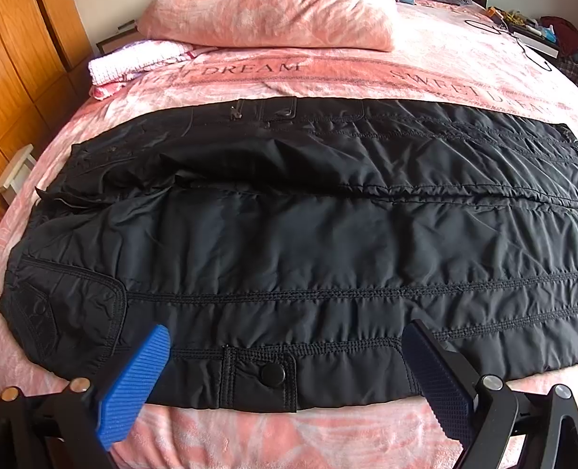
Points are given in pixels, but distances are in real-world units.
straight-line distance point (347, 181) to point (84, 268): 11.0 inches
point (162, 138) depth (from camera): 13.6 inches
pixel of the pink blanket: (285, 442)
